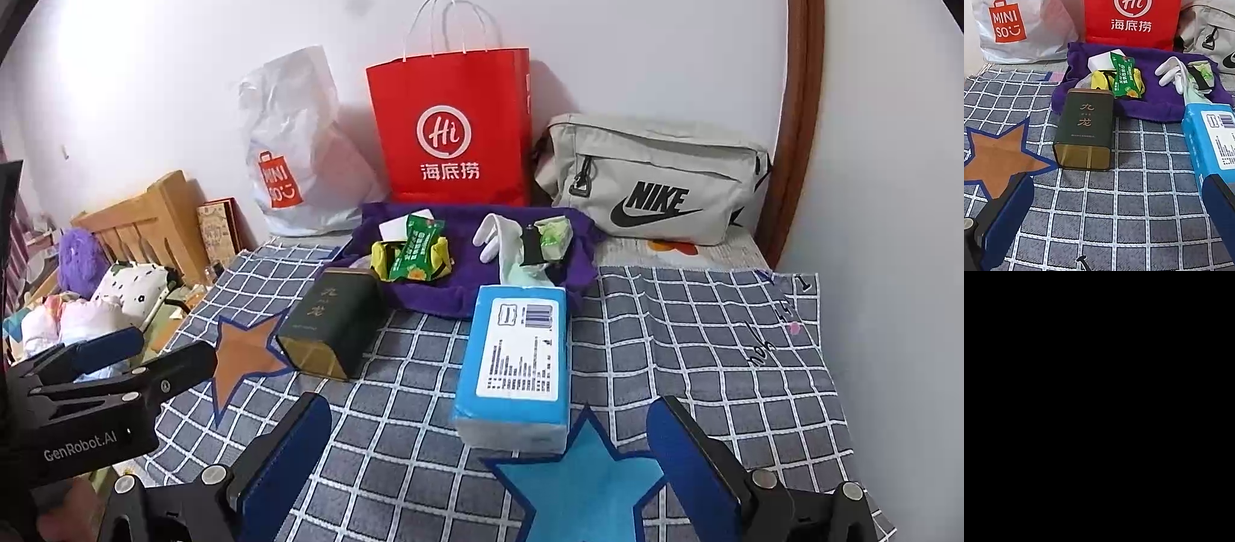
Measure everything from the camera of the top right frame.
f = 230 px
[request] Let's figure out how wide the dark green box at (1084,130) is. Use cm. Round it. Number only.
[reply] 8
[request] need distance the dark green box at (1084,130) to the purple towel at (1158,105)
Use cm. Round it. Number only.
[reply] 15
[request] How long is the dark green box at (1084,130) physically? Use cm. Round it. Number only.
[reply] 13
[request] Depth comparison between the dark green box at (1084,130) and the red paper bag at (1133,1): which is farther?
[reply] red paper bag
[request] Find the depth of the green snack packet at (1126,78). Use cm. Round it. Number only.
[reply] 44
